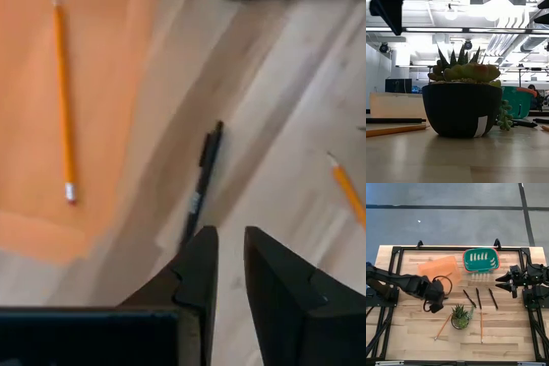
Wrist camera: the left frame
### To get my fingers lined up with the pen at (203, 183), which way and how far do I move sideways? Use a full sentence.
Laterally, the pen at (203, 183) lies away from the gripper tips by 1.2 centimetres left.

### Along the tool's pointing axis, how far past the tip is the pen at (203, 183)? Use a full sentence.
For the fingertips to be even with the pen at (203, 183), the arm must advance 17.8 centimetres.

